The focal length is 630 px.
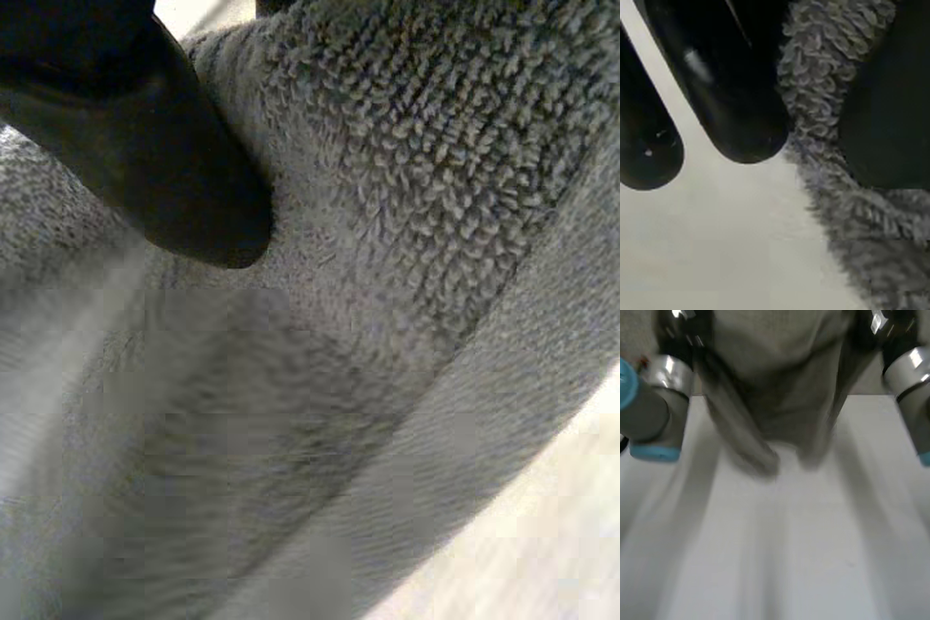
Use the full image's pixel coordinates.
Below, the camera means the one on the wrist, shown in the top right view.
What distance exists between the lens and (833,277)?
53.2 cm

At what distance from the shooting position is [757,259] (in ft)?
1.807

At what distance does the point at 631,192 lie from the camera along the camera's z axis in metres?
0.600

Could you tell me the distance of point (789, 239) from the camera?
552 millimetres

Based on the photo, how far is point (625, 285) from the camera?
0.566 meters

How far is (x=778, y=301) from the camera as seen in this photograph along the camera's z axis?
21.00 inches

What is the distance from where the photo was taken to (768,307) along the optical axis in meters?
0.532

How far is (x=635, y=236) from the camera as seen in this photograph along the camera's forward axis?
58.3cm
